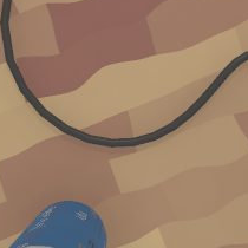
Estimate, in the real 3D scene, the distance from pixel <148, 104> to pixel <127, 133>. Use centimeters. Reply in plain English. The 3D distance between pixel <148, 104> and pixel <127, 133> comes to 2.5 cm.
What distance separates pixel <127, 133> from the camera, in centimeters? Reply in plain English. Pixel <127, 133> appears at a camera distance of 35.1 cm.
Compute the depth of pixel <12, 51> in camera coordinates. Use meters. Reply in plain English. The distance between the lens and pixel <12, 51> is 0.347 m.
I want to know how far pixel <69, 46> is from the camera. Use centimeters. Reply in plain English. Pixel <69, 46> appears at a camera distance of 35.1 cm.
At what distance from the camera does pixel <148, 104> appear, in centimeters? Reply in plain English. Pixel <148, 104> has a depth from the camera of 35.1 cm.
